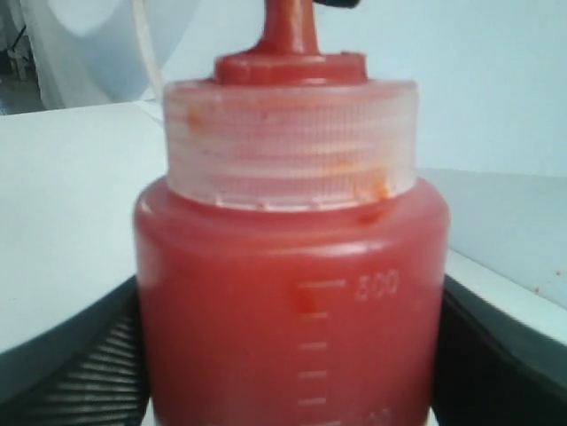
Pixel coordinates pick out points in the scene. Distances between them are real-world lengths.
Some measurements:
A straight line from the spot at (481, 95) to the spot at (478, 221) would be 6.6in long.
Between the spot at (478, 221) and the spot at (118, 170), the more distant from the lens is the spot at (118, 170).
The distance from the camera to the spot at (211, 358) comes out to 2.7in.
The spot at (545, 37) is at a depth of 11.4in.
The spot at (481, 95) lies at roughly 13.1in from the camera.
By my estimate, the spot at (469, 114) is 13.5in from the camera.
